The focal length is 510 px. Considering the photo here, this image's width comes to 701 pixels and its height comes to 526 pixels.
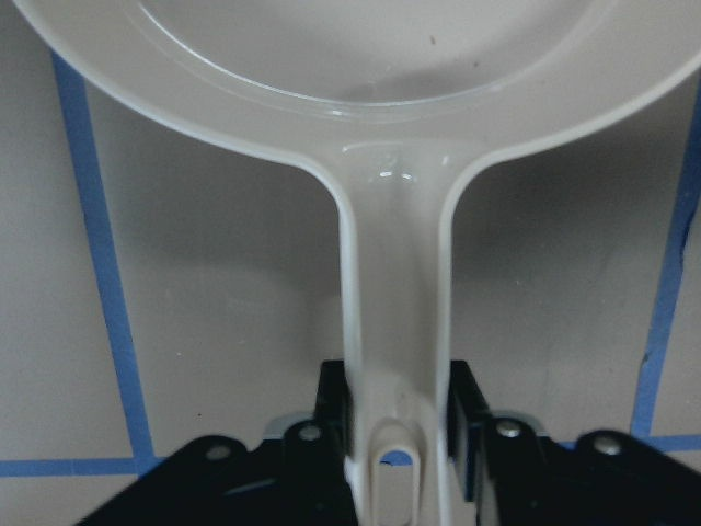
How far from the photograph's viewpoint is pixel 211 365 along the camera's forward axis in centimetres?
22.6

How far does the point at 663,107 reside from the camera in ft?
0.642

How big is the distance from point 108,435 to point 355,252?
16.7cm

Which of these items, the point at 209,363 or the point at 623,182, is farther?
the point at 209,363

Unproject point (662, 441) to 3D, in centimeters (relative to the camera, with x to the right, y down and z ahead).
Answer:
(14.8, 8.7, 24.9)

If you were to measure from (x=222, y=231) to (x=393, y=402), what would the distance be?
97 mm

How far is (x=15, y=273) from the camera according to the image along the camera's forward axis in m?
0.209

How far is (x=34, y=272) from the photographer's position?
20.9 cm

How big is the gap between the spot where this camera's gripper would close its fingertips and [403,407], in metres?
0.009

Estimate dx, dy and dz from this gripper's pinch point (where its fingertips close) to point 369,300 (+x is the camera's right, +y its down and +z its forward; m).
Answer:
(-0.008, -0.027, -0.002)

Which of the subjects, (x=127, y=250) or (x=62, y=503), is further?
(x=62, y=503)

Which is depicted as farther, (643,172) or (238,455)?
(643,172)

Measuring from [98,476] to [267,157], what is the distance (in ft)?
0.630

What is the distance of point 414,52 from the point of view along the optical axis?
0.589 ft

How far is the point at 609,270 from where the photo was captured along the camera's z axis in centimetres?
21.7

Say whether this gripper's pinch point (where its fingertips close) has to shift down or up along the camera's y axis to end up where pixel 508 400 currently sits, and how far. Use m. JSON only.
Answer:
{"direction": "down", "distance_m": 0.026}

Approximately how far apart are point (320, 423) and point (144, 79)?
0.362 feet

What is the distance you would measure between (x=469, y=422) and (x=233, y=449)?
2.15 inches

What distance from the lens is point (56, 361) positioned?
0.730 feet

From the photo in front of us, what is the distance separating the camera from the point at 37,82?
0.185 meters

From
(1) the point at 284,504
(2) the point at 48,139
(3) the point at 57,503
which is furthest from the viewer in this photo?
(3) the point at 57,503

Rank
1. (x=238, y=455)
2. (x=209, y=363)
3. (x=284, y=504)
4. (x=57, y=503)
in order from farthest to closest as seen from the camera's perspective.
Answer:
(x=57, y=503) > (x=209, y=363) > (x=238, y=455) > (x=284, y=504)

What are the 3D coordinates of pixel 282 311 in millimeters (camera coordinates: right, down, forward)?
(-33, 21, 218)

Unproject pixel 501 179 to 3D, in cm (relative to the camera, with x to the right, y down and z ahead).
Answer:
(5.6, -3.3, 20.3)

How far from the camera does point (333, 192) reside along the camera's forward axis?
14.4 cm

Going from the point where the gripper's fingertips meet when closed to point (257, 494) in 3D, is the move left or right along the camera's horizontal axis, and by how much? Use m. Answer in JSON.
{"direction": "left", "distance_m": 0.031}

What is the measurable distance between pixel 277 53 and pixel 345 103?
29 mm
